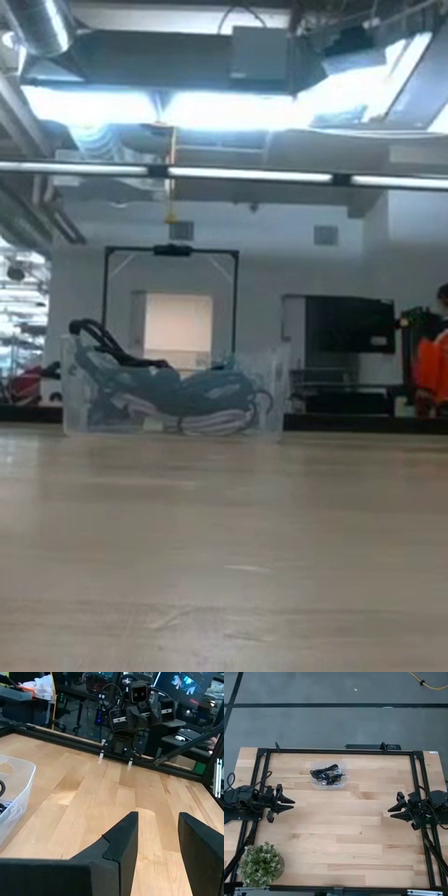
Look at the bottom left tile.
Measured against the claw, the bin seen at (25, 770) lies left.
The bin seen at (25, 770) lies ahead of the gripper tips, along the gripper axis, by 0.26 meters.
